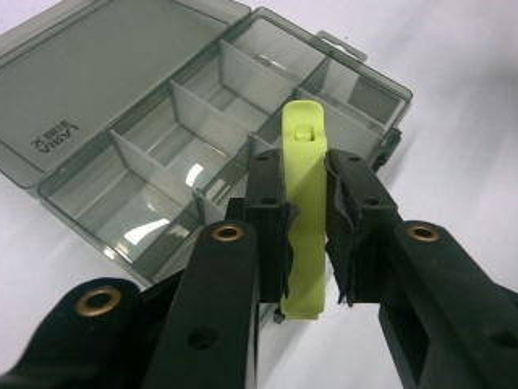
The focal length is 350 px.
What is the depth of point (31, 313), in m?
0.187
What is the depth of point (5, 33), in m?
0.260
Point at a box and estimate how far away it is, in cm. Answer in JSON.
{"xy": [118, 101], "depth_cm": 24.1}
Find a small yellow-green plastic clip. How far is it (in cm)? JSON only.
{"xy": [303, 138], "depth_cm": 9.7}
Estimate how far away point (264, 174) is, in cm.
9.2
